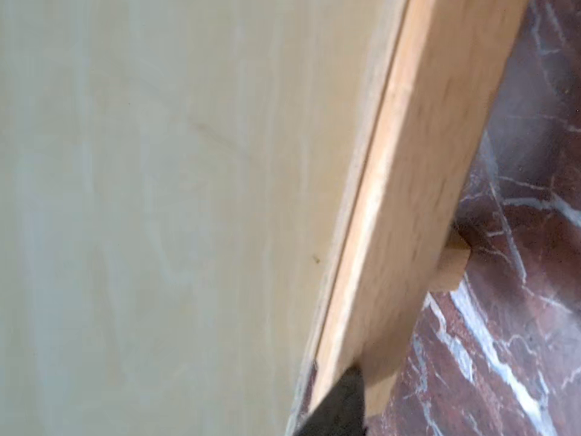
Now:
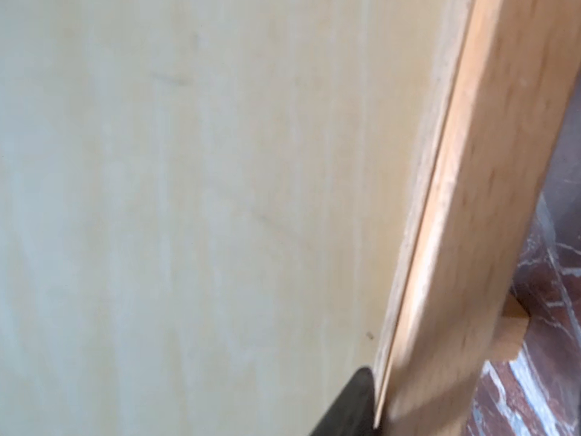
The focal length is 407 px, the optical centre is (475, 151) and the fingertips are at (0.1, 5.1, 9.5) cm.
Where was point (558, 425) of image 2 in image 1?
[495, 343]
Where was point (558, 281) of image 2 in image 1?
[499, 212]
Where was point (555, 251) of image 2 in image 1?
[497, 184]
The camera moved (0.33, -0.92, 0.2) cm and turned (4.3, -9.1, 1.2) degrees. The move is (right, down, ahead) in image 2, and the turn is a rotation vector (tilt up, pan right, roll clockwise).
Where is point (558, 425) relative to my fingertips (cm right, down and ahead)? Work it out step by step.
Match in image 1: (495, 343)
Lens distortion: small, but non-square pixels can throw off triangulation
Depth ≈ 12.1 cm
Right of the camera ≈ 2.5 cm
Down from the camera ≈ 7.6 cm
From the fingertips = (right, down, depth) - fingertips = (2.5, 7.6, 12.1) - (0.1, 5.1, 9.5) = (2.4, 2.5, 2.6) cm
Would the fingertips close on that exact spot? no
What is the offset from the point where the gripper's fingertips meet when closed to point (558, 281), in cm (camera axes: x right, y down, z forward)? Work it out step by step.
Match in image 1: (499, 212)
Lens distortion: small, but non-square pixels can throw off triangulation
Depth ≈ 12.2 cm
Right of the camera ≈ 2.5 cm
Down from the camera ≈ 3.6 cm
From the fingertips = (right, down, depth) - fingertips = (2.5, 3.6, 12.2) - (0.1, 5.1, 9.5) = (2.4, -1.5, 2.7) cm
Would the fingertips close on that exact spot? no
